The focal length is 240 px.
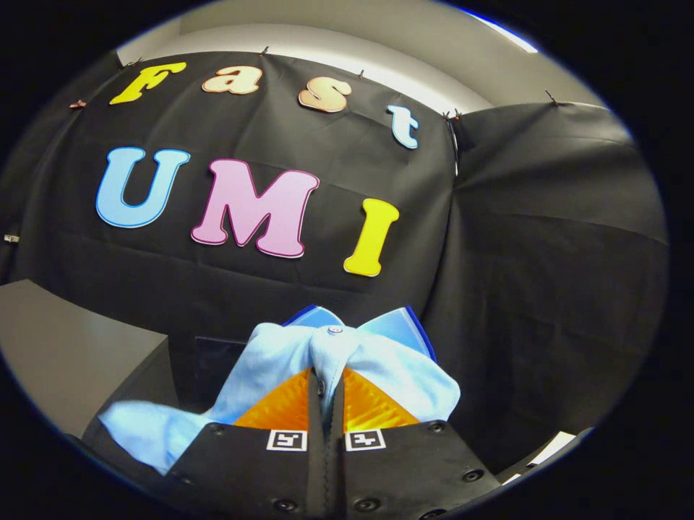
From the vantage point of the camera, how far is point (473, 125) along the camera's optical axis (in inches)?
33.42

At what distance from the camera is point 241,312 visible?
67.8 cm

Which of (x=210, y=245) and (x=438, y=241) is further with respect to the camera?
(x=438, y=241)

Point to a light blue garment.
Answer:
[295, 361]

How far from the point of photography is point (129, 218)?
0.482 m

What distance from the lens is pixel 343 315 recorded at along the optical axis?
0.817m

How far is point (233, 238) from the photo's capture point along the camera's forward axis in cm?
65.0

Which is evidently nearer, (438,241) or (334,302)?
(334,302)

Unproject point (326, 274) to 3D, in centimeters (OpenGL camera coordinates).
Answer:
(-6.8, -5.6, -77.8)

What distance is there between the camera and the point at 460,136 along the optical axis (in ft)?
3.021

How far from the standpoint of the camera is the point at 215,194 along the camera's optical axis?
61.3 centimetres

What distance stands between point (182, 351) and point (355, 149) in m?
1.019

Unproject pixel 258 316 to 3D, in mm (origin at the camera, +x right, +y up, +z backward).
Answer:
(-282, -208, -701)

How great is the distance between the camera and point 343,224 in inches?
30.92

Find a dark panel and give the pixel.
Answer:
[215, 357]

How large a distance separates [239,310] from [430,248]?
0.752m

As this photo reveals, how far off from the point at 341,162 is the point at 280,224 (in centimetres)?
32.8

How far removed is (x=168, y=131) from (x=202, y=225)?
0.424 m
